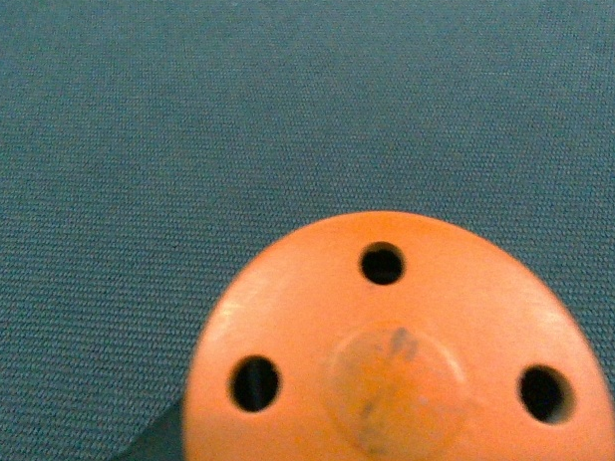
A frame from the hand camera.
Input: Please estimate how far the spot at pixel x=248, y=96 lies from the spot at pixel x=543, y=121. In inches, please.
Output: Approx. 5.4 inches.
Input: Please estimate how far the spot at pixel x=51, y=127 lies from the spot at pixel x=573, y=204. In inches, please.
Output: Approx. 9.1 inches.
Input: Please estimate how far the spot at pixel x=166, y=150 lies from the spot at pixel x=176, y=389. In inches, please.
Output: Approx. 4.1 inches.
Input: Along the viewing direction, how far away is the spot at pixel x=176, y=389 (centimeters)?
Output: Approx. 12.5 centimeters.
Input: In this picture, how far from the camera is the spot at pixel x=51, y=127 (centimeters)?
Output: Approx. 19.4 centimeters.
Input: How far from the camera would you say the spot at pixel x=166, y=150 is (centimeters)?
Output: Approx. 18.0 centimeters.
